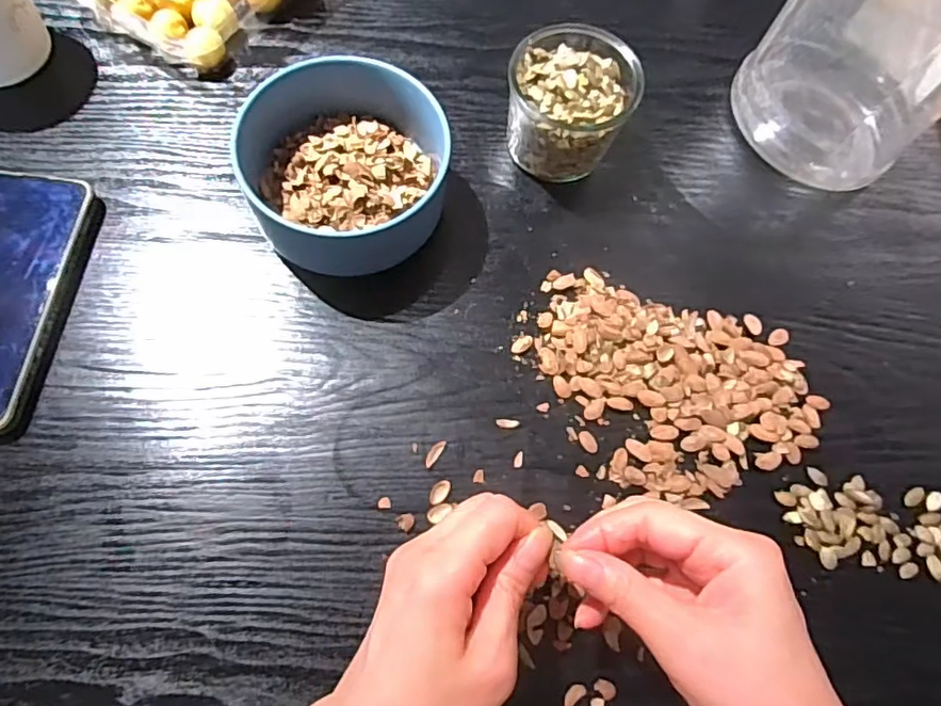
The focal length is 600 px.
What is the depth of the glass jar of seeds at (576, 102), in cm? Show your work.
Edge pixels: (574, 22), (574, 182)
Physical span ≈ 10.2 cm
Span in pixels = 182 − 22 = 160 px
Depth = focal length × physical span ÷ span in pixels = 600 × 10.2 ÷ 160 = 38.2 cm
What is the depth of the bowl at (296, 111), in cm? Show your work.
Edge pixels: (340, 55), (340, 277)
Physical span ≈ 13.5 cm
Span in pixels = 277 − 55 = 222 px
Depth = focal length × physical span ÷ span in pixels = 600 × 13.5 ÷ 222 = 36.5 cm
